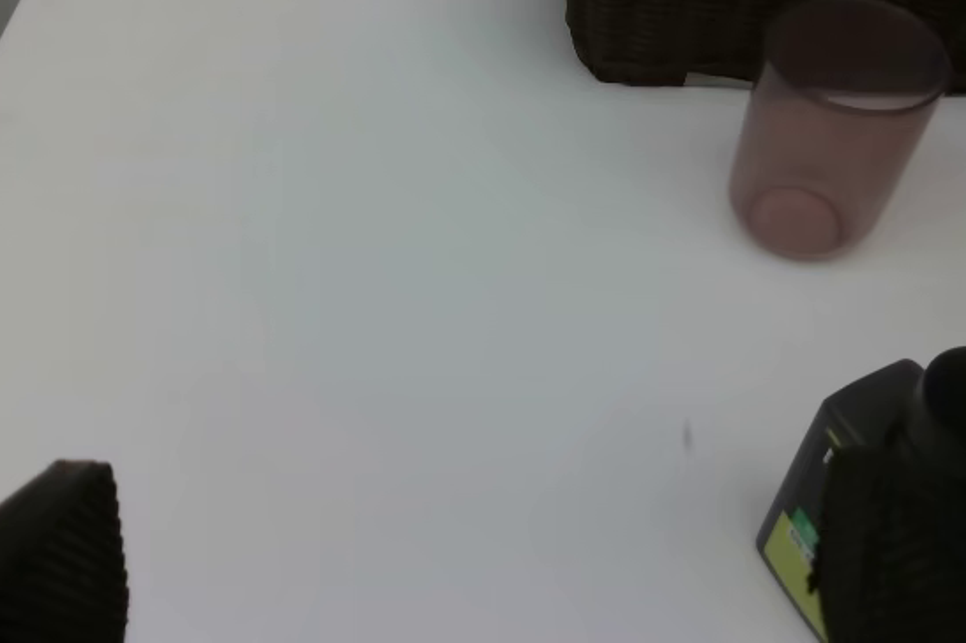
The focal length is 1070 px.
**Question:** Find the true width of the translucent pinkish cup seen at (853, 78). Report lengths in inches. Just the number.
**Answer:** 2.5

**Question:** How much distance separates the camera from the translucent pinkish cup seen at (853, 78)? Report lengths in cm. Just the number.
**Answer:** 40.1

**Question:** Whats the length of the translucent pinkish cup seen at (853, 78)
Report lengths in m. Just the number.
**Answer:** 0.109

